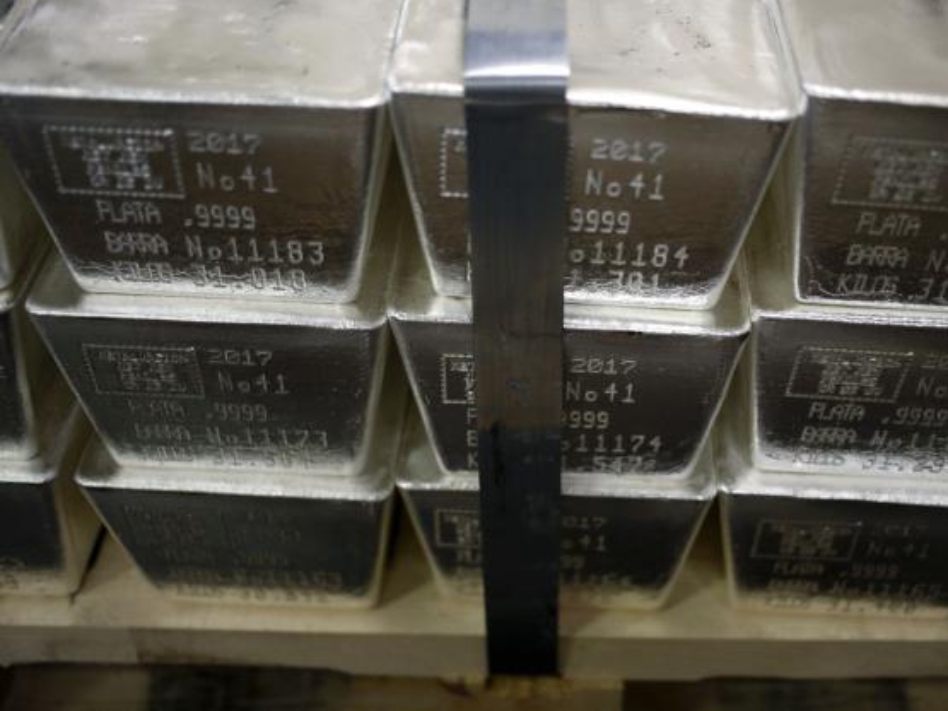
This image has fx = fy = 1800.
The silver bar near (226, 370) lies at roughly 701 mm from the camera.
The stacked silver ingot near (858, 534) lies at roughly 767 mm from the camera.
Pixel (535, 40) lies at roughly 626 mm from the camera.
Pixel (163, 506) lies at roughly 756 mm from the camera.
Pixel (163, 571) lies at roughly 794 mm from the camera.
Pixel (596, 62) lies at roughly 630 mm from the camera.
